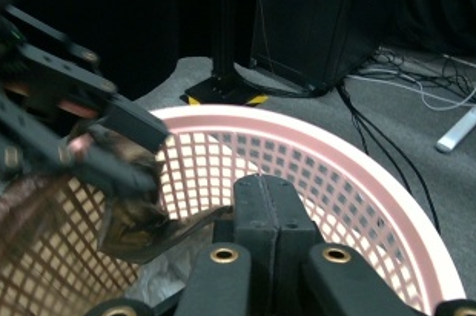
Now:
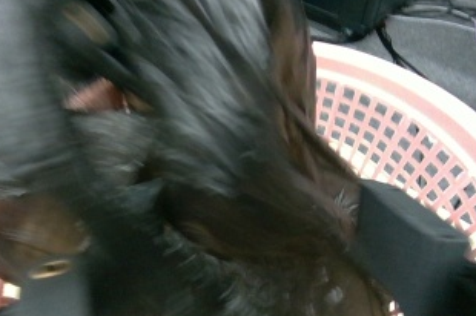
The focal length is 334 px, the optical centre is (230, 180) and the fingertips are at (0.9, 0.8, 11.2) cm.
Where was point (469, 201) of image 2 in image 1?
[391, 250]
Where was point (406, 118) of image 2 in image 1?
[341, 178]
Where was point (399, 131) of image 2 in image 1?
[338, 188]
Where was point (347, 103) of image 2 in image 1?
[295, 162]
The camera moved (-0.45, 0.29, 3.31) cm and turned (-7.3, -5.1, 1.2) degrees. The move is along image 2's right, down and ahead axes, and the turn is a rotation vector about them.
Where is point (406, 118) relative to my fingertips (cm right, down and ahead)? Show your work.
Same point in image 1: (341, 178)
Lens distortion: small
With the camera's turn undone = (341, 178) rotated by (7.3, 5.1, -1.2) degrees = (376, 132)
Shift in x = 376 - 406 = -30 px
Pixels from centre = 376 - 230 = 146 px
Depth = (focal length * move right - pixels from centre * move ahead) / shift = (334 * (-0.45) - 146 * 3.31) / (-30) = (-150.3 - 483.26) / (-30) = -633.56 / (-30) = 21.1 cm
Right of the camera = (x - centre x) * depth / focal length = (406 - 230) * 21.1 / 334 = 11.1 cm
Down from the camera = (y - centre y) * depth / focal length = (118 - 180) * 21.1 / 334 = -3.9 cm
Offset = (right, down, depth) - fingertips = (11.1, -3.9, 21.1) - (0.9, 0.8, 11.2) = (10.2, -4.7, 9.9) cm
Between the fingers? no
